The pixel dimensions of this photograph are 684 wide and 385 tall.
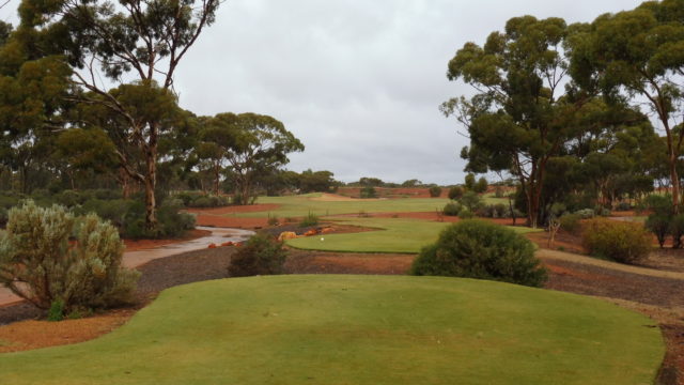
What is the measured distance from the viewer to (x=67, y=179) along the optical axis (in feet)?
239

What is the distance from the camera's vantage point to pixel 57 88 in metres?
25.1

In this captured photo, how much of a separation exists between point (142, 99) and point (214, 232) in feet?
42.8

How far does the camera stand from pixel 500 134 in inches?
1372

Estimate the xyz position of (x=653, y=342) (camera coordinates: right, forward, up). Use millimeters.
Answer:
(3939, 6641, -1899)

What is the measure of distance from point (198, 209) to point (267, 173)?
15.7 m

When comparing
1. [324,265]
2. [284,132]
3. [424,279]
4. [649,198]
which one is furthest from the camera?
[284,132]

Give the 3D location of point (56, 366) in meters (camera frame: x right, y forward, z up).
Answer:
(-2.95, 5.41, -1.79)

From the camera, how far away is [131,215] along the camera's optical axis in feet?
109

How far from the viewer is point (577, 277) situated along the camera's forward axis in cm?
1684

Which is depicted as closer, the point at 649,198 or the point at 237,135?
the point at 649,198

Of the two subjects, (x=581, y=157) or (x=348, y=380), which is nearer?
(x=348, y=380)

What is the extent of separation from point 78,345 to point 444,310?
5.10m

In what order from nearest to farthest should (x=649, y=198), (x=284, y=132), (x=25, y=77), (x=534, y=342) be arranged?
(x=534, y=342)
(x=25, y=77)
(x=649, y=198)
(x=284, y=132)

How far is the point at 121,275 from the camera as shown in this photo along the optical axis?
34.7ft

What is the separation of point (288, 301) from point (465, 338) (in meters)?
3.40

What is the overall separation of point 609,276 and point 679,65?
11.7m

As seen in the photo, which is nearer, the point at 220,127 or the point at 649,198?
the point at 649,198

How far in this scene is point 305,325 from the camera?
23.7 feet

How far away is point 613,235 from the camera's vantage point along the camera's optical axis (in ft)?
73.6

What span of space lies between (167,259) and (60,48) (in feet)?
49.9

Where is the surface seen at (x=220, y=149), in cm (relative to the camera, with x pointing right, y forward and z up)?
(-1507, 6525, 538)

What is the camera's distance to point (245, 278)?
480 inches
